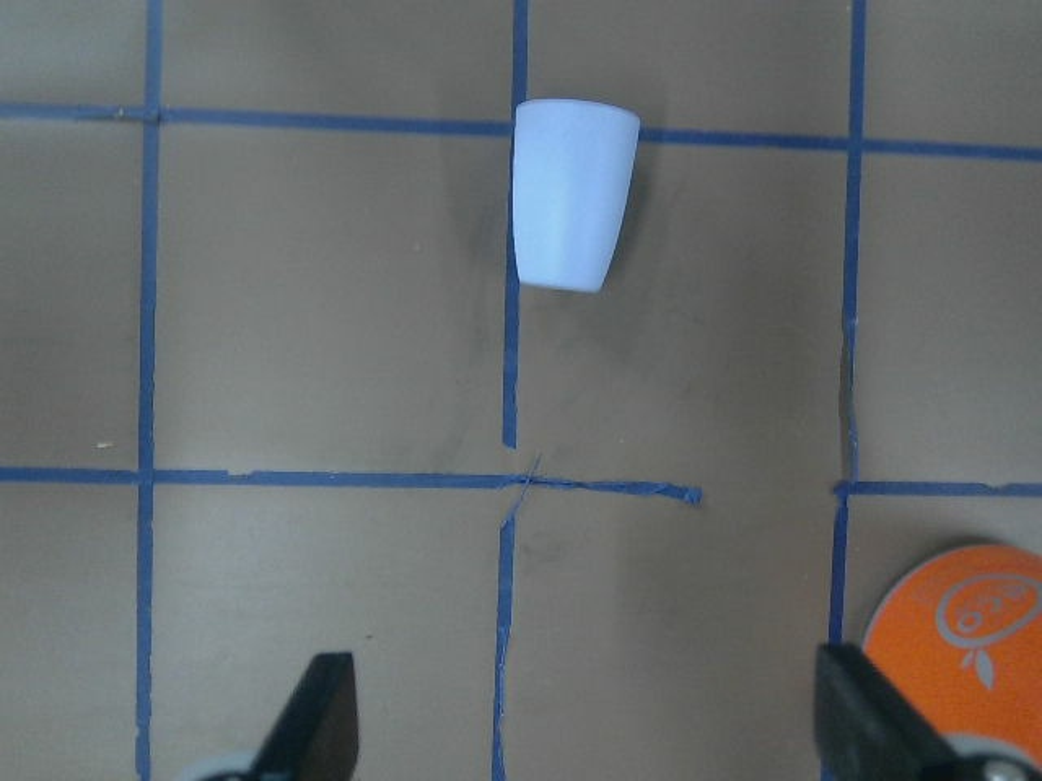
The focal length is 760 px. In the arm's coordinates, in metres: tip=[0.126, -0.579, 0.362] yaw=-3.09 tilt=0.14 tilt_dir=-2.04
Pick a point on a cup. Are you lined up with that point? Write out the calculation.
Cup: at (573, 145)
Going straight down, the gripper lands at: (511, 487)
Error right in the picture ≈ 0.038 m
Error up in the picture ≈ 0.206 m
Picture right, in the arm's axes = (cos(yaw), sin(yaw)) = (cos(-3.09), sin(-3.09)) = (-0.999, -0.052)
Picture up, in the arm's axes = (-sin(yaw), cos(yaw)) = (0.052, -0.999)
Move = error right × picture right + error up × picture up = 0.038 × (-0.999, -0.052) + 0.206 × (0.052, -0.999) = (-0.027, -0.208) m
Target = tip + move = (0.126, -0.579) + (-0.027, -0.208) = (0.099, -0.787) m
Distance to move = √((-0.027)² + (-0.208)²) = 0.210 m
Lined up (within 0.02 m)? 0.210 ≥ 0.02, so no
